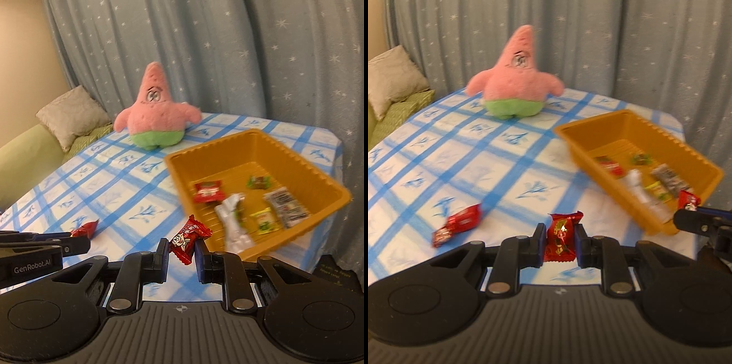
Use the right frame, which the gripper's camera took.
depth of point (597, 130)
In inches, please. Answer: 16.4 inches
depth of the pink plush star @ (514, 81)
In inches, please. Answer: 17.3 inches
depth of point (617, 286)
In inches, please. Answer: 2.4 inches
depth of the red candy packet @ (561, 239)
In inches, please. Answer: 5.6 inches
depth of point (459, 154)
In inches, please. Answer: 16.8 inches
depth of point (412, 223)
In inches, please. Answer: 11.6 inches
